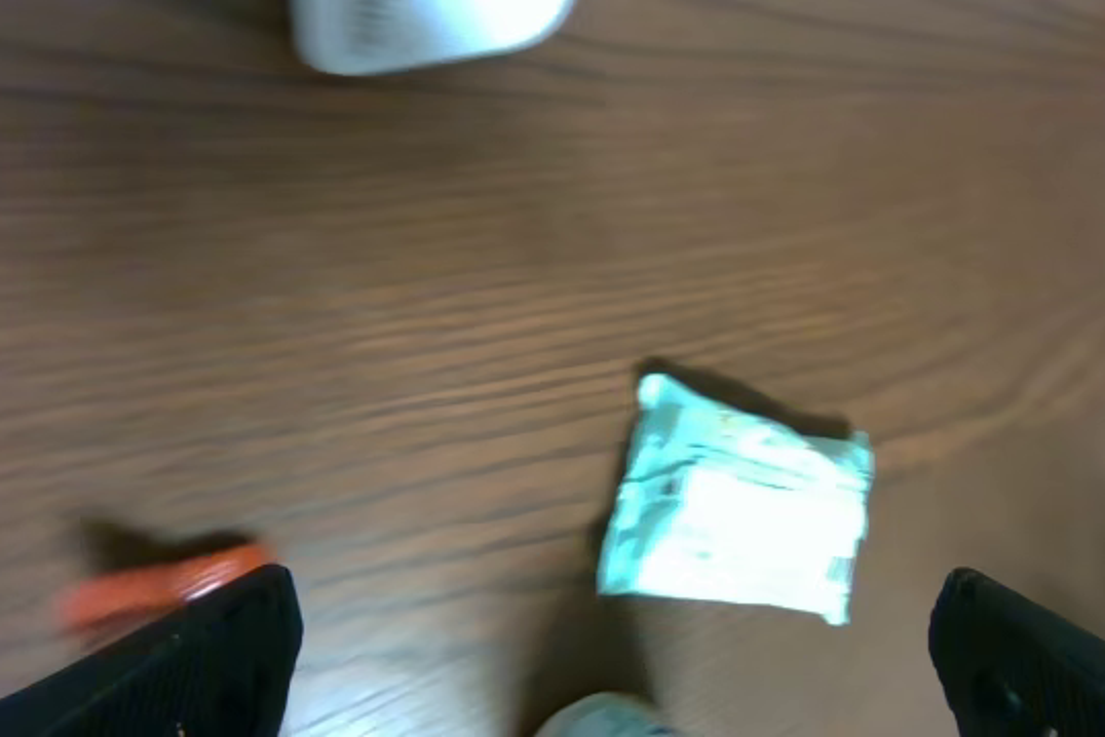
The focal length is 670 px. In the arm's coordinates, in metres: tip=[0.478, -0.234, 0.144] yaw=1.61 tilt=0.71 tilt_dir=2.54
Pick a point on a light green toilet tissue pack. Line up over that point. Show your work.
Light green toilet tissue pack: at (736, 530)
Going straight down, the gripper lands at: (408, 501)
Gap right in the picture ≈ 0.114 m
Gap up in the picture ≈ -0.011 m
Picture right, in the arm's axes = (cos(yaw), sin(yaw)) = (cos(1.61), sin(1.61)) = (-0.039, 0.999)
Picture up, in the arm's axes = (-sin(yaw), cos(yaw)) = (-0.999, -0.039)
Move = gap right × picture right + gap up × picture up = 0.114 × (-0.039, 0.999) + (-0.011) × (-0.999, -0.039) = (0.007, 0.114) m
Target = tip + move = (0.478, -0.234) + (0.007, 0.114) = (0.485, -0.120) m
Distance to move = √(0.007² + 0.114²) = 0.114 m
Lined up to begin with (within 0.02 m)? 0.114 ≥ 0.02, so no
